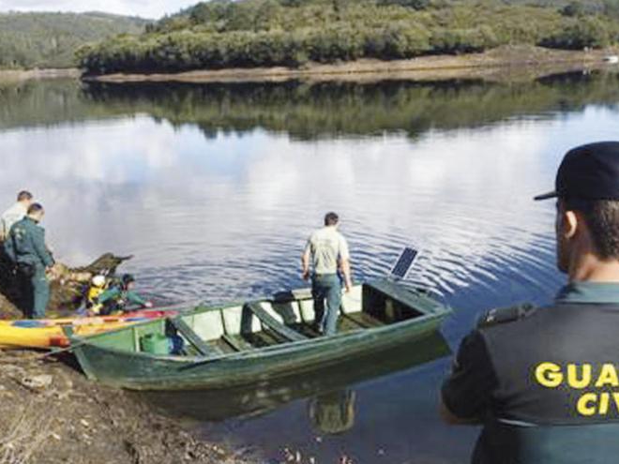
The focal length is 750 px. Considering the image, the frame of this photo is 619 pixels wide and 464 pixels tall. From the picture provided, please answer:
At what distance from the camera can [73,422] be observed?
1015cm

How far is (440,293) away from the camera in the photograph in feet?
57.0

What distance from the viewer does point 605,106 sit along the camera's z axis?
5645 centimetres

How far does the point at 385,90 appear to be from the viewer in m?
79.5

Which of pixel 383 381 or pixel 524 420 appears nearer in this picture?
pixel 524 420

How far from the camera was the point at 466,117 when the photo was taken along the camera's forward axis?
52.2 meters

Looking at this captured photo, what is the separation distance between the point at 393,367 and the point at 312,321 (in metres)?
2.08

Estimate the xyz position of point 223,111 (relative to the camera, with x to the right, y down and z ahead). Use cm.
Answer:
(-753, -1062, 6591)

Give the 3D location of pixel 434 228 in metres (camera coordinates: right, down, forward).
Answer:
(3.79, -0.11, 22.92)

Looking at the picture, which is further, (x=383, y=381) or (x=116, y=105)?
(x=116, y=105)

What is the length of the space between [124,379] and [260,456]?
291 cm

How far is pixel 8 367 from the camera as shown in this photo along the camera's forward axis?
1184cm

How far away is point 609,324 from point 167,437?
29.4ft

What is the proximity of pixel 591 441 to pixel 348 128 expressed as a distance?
1837 inches

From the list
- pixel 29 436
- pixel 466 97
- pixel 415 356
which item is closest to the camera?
pixel 29 436

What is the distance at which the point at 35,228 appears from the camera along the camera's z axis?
1359cm

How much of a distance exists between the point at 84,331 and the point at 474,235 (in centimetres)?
1259

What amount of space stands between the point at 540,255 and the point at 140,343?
37.0 feet

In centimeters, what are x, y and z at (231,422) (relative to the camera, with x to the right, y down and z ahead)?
(-125, 303, 1194)

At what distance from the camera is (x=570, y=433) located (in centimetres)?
270

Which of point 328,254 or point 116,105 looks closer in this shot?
point 328,254

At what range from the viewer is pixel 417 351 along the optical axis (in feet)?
48.3

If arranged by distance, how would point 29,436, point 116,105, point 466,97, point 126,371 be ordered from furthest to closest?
1. point 116,105
2. point 466,97
3. point 126,371
4. point 29,436
